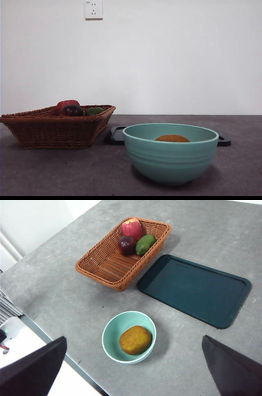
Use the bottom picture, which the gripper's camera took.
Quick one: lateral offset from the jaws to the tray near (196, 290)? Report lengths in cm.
16.4cm right
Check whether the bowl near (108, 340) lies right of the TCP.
No
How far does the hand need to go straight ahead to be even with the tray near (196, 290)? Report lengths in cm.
35.6cm
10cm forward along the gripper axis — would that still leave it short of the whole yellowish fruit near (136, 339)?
Yes
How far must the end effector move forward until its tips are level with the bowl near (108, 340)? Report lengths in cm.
24.6cm
